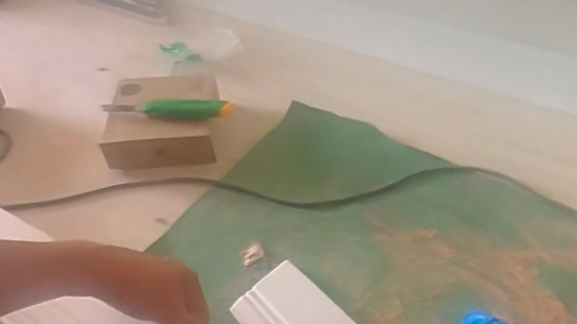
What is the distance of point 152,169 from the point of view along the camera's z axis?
798mm

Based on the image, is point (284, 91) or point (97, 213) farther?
point (284, 91)

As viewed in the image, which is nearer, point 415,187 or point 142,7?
point 415,187

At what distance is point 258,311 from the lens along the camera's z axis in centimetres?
61.5

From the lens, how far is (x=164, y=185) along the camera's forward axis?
0.783 m

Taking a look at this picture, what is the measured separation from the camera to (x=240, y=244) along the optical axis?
0.697 meters

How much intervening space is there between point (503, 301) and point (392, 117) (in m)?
0.413

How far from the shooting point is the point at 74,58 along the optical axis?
1027 mm

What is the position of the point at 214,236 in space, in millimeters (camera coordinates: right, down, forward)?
(-103, 103, 711)

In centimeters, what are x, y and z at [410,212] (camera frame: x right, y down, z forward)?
(17.0, 7.0, 71.3)

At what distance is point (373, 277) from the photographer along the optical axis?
2.128ft

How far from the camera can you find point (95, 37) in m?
1.097

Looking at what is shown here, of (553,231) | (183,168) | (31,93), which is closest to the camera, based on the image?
(553,231)

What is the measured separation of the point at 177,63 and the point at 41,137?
0.282 meters

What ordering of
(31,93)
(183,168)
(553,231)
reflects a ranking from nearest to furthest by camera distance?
(553,231)
(183,168)
(31,93)

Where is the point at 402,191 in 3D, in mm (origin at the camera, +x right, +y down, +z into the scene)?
(166, 43, 743)

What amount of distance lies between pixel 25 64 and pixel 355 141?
2.207 feet

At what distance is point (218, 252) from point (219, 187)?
4.67 inches

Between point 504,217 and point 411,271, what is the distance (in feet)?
0.585

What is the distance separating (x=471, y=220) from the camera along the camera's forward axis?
0.714m

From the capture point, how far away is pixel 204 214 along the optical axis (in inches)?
29.10

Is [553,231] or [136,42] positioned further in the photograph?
[136,42]

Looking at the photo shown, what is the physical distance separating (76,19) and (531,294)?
1.034 m
